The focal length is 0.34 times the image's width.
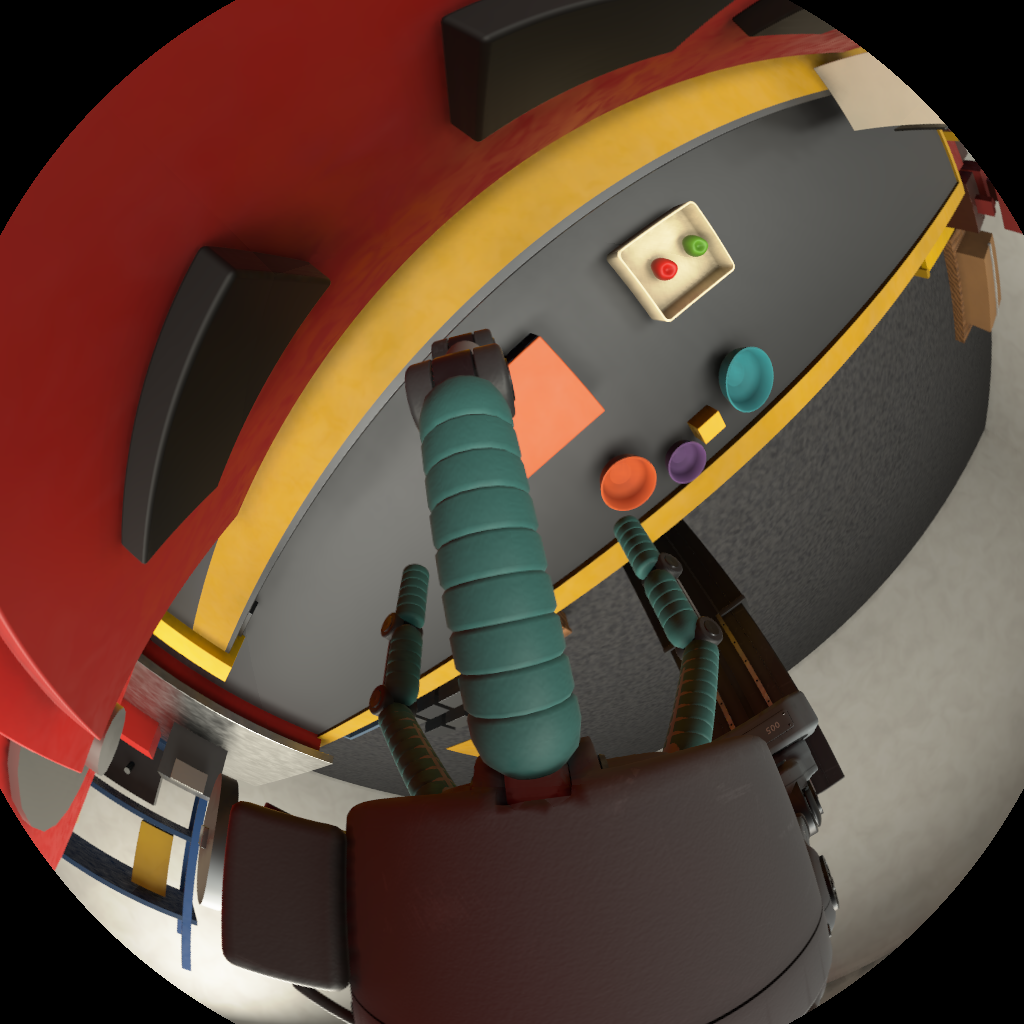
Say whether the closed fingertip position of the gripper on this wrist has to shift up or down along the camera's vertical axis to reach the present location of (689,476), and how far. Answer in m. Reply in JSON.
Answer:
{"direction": "up", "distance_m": 0.054}

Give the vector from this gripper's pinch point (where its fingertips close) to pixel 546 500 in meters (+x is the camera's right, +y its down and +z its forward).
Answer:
(0.060, -0.012, 0.402)

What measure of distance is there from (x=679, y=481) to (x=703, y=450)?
67 mm

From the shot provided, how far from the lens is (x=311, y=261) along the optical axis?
0.090 meters

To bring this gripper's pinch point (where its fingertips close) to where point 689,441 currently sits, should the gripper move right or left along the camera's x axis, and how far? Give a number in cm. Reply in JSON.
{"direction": "right", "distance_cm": 28.6}

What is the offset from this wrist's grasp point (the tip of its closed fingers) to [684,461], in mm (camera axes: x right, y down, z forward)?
(302, -81, 378)

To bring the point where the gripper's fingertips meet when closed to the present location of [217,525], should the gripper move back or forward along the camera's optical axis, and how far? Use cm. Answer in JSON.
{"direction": "forward", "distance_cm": 3.9}

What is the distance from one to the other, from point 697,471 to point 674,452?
70 millimetres

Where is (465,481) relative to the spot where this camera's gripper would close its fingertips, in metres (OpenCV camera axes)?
(-0.004, 0.003, -0.129)

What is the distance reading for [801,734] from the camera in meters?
0.342

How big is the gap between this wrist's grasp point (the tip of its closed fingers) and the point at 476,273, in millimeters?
271

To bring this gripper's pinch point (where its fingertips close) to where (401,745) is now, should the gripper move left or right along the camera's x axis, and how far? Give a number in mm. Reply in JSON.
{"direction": "left", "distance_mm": 38}

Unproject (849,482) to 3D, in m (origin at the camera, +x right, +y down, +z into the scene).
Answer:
(2.511, -0.219, 1.743)

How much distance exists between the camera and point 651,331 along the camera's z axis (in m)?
0.439

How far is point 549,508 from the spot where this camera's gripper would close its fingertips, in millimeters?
416

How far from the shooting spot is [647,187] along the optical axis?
1.034ft

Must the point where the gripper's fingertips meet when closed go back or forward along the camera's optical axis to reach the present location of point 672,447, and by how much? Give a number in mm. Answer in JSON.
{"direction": "forward", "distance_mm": 345}

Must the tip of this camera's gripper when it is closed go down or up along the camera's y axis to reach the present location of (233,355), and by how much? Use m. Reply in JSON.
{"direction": "up", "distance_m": 0.036}

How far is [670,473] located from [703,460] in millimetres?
68

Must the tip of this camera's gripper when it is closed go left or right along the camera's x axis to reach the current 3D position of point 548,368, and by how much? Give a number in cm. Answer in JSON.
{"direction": "right", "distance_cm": 4.6}
